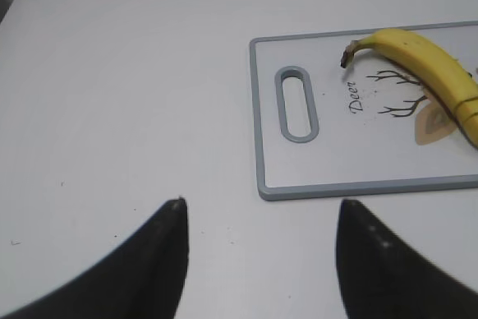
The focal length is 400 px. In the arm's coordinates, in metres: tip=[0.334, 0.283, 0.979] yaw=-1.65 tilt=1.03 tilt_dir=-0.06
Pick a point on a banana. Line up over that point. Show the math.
Banana: at (438, 78)
Spot straight below the gripper: below the image
Error right in the image: about 0.179 m
Error up in the image: about 0.244 m
Image right, in the arm's axes = (cos(yaw), sin(yaw)) = (cos(-1.65), sin(-1.65)) = (-0.079, -0.997)
Image up, in the arm's axes = (-sin(yaw), cos(yaw)) = (0.997, -0.079)
Move = error right * image right + error up * image up = 0.179 * (-0.079, -0.997) + 0.244 * (0.997, -0.079) = (0.229, -0.198) m
New position = tip + move = (0.334, 0.283) + (0.229, -0.198) = (0.563, 0.085) m
Distance to move = sqrt(0.229^2 + (-0.198)^2) = 0.303 m
Lined up to begin with (within 0.02 m)? 0.303 >= 0.02, so no
